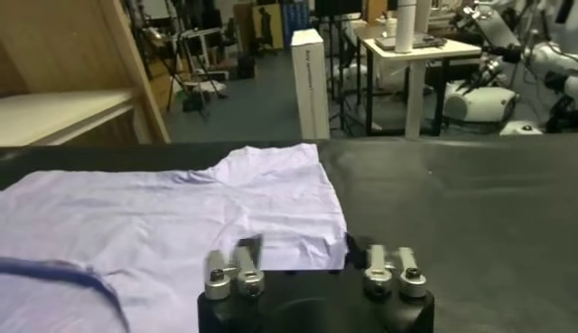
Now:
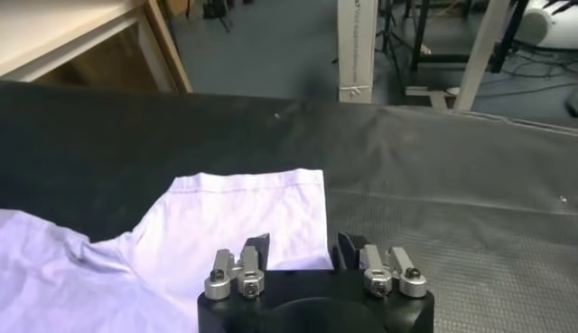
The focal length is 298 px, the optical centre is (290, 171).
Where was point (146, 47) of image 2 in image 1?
[139, 128]
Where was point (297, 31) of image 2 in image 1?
[267, 118]
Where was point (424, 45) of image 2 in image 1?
[374, 123]
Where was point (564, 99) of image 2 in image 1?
hidden
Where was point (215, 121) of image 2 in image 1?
[209, 155]
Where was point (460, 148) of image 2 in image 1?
[373, 155]
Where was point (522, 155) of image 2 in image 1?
[409, 155]
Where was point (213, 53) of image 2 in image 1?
[192, 139]
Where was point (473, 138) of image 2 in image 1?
[381, 150]
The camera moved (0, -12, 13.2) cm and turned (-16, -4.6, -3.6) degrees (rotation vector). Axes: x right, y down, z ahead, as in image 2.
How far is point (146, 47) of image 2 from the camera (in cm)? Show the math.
In image 1: (139, 128)
Lens distortion: small
Corrected for the turn = (139, 128) rotated by (16, 4.6, 3.6) degrees = (162, 31)
Disparity in x = 162 − 146 = 16 px
Pixels from centre = 162 − 290 = -128 px
Depth = (focal length × move right − pixels from centre × move ahead) ÷ disparity = (298 × 0 − (-128) × 13.2) ÷ 16 = (0 − (-1689.6)) ÷ 16 = 1689.6 ÷ 16 = 105.6 cm
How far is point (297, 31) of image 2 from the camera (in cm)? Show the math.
In image 1: (267, 118)
Lens distortion: small
Corrected for the turn = (267, 118) rotated by (16, 4.6, 3.6) degrees = (297, 25)
Disparity in y = 25 − 31 = -6 px, too small to triangulate
Depth by eye ≈ 277.7 cm
